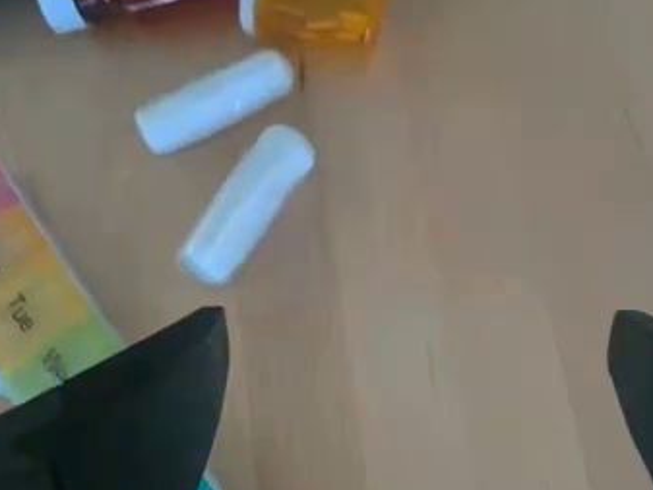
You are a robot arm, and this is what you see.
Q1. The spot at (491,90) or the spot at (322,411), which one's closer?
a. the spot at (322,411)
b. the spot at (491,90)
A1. a

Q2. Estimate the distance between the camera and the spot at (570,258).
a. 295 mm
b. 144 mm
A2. a

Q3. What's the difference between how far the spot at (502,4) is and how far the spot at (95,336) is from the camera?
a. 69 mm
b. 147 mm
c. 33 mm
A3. a

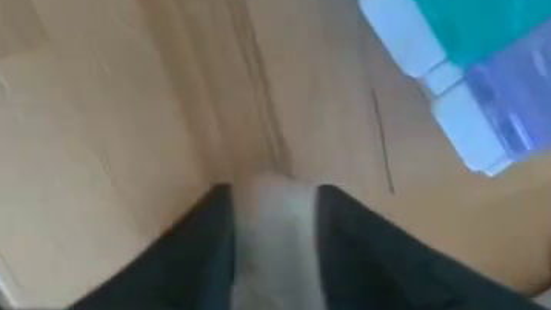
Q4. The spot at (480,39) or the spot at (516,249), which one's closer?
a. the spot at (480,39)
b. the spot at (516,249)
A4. a

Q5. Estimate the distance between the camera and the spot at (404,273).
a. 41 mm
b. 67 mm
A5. b

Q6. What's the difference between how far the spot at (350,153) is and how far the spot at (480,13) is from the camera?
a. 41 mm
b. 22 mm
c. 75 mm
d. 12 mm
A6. a

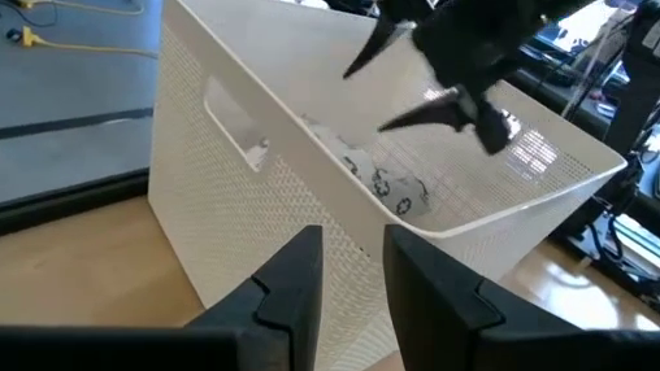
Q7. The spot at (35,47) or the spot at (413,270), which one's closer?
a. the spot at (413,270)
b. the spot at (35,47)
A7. a

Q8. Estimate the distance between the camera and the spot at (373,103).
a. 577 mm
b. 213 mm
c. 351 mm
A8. a

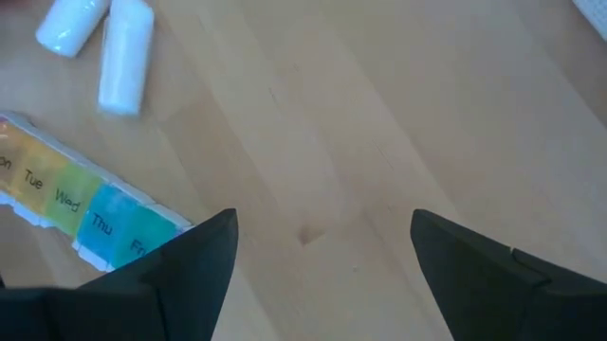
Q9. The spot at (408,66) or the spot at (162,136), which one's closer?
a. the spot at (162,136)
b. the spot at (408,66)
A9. b

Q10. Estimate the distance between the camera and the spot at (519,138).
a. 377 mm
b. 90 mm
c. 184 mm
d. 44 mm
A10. c

